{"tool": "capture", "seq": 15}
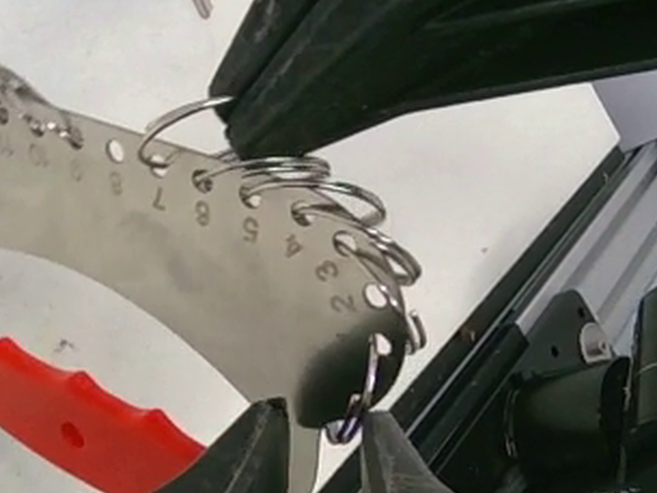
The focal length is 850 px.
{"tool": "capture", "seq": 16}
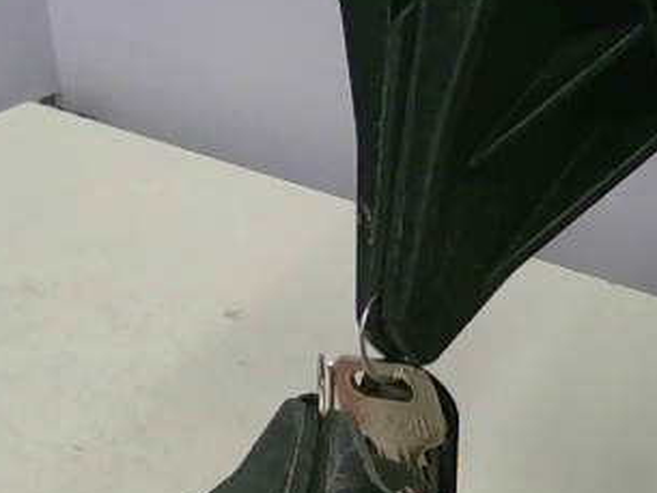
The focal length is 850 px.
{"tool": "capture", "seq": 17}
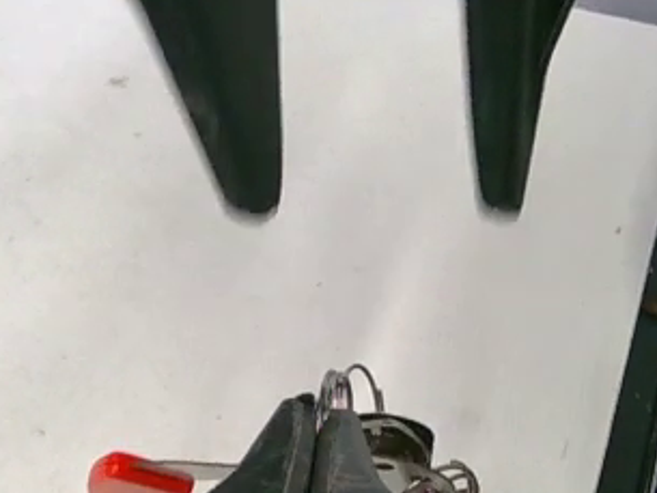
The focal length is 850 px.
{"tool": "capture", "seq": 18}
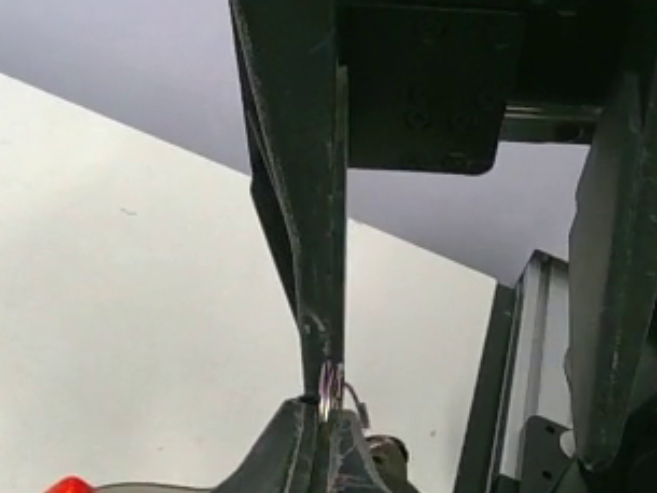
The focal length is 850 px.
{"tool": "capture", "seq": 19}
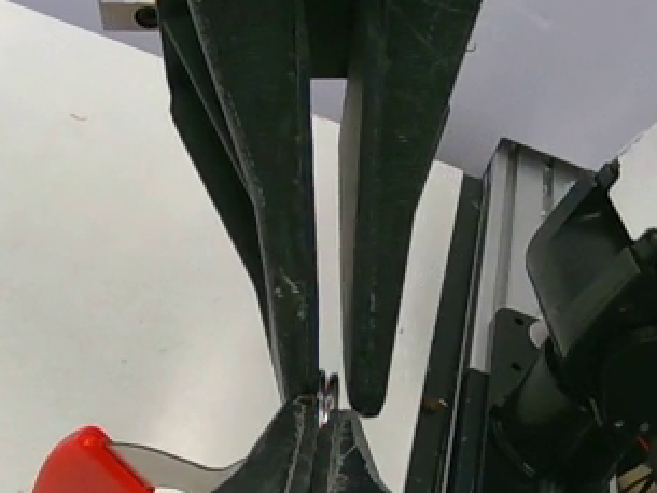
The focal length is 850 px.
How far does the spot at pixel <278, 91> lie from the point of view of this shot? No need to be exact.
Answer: 132mm
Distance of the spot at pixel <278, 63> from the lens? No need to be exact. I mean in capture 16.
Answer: 751mm
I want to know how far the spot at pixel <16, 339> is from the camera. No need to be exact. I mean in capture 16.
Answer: 530mm
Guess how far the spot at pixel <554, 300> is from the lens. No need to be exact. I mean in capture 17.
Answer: 398mm
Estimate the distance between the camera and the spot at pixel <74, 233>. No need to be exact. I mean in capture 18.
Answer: 525mm
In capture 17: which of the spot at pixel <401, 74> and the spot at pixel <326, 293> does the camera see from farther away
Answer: the spot at pixel <401, 74>
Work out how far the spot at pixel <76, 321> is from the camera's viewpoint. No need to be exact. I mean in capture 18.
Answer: 461mm
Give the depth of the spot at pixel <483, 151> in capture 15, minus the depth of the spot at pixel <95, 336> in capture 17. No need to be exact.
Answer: 91mm
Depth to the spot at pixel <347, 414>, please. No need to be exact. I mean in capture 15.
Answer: 147mm
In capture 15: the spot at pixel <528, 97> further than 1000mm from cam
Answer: no
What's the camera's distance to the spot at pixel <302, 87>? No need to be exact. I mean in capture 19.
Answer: 133mm
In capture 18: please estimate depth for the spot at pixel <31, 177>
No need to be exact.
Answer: 561mm
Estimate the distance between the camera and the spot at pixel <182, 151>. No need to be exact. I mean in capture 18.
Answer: 649mm
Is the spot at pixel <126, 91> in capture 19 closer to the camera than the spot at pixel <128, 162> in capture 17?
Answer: no
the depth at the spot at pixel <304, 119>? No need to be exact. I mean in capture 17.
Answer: 490mm
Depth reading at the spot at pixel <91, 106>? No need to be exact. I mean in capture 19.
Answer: 556mm
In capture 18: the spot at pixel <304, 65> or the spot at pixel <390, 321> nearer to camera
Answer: the spot at pixel <304, 65>
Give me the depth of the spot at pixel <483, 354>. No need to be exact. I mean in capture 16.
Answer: 531mm
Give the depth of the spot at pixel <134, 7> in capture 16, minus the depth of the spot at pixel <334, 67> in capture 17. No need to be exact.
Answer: 285mm
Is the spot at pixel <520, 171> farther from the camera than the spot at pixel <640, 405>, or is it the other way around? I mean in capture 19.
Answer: the spot at pixel <520, 171>
